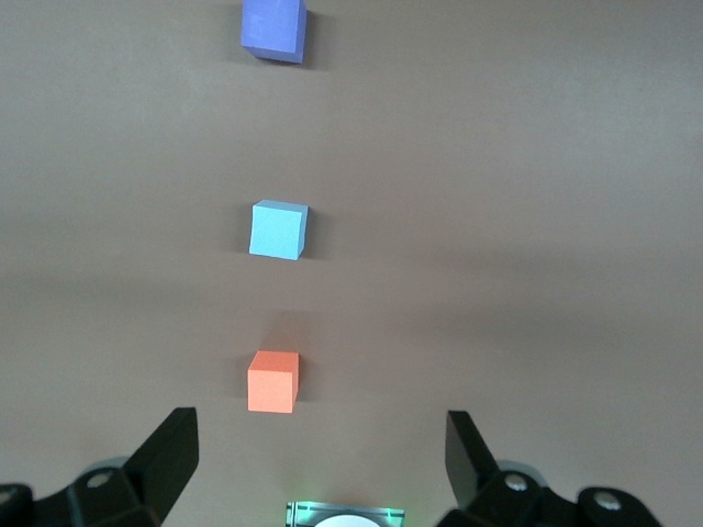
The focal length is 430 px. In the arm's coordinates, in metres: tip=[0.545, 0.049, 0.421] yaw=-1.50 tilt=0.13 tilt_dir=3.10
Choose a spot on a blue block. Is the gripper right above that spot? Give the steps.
Blue block: pixel (271, 22)
Where the gripper would land: (347, 233)
Error right in the image ≈ -0.075 m
Error up in the image ≈ 0.242 m
Image right, in the arm's axes = (cos(yaw), sin(yaw)) = (cos(-1.50), sin(-1.50)) = (0.071, -0.997)
Image up, in the arm's axes = (-sin(yaw), cos(yaw)) = (0.997, 0.071)
Move = error right × image right + error up × image up = -0.075 × (0.071, -0.997) + 0.242 × (0.997, 0.071) = (0.236, 0.092) m
Target = tip + move = (0.545, 0.049) + (0.236, 0.092) = (0.781, 0.141) m
Length of the move = √(0.236² + 0.092²) = 0.253 m
Lined up (within 0.02 m)? 0.253 ≥ 0.02, so no
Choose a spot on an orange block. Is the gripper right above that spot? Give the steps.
Orange block: pixel (271, 376)
Where the gripper would land: (347, 233)
Error right in the image ≈ -0.102 m
Error up in the image ≈ -0.182 m
Image right, in the arm's axes = (cos(yaw), sin(yaw)) = (cos(-1.50), sin(-1.50)) = (0.071, -0.997)
Image up, in the arm's axes = (-sin(yaw), cos(yaw)) = (0.997, 0.071)
Move = error right × image right + error up × image up = -0.102 × (0.071, -0.997) + (-0.182) × (0.997, 0.071) = (-0.189, 0.089) m
Target = tip + move = (0.545, 0.049) + (-0.189, 0.089) = (0.356, 0.138) m
Length of the move = √((-0.189)² + 0.089²) = 0.209 m
Lined up (within 0.02 m)? 0.209 ≥ 0.02, so no
